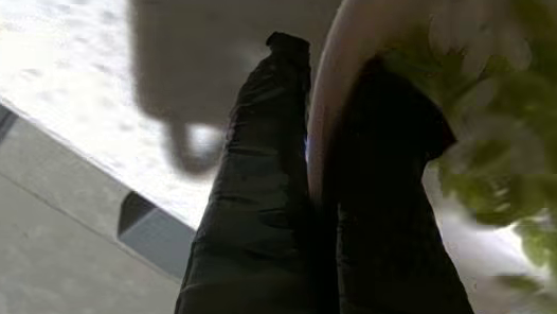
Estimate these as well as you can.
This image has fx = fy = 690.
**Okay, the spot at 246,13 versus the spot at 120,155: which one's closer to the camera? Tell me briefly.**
That would be the spot at 246,13.

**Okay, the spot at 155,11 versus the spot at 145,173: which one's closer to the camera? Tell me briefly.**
That would be the spot at 155,11.

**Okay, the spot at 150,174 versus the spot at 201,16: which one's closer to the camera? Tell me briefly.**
That would be the spot at 201,16.

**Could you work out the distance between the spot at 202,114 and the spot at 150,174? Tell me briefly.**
~25 millimeters

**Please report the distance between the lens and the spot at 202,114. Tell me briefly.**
173 millimeters or so.

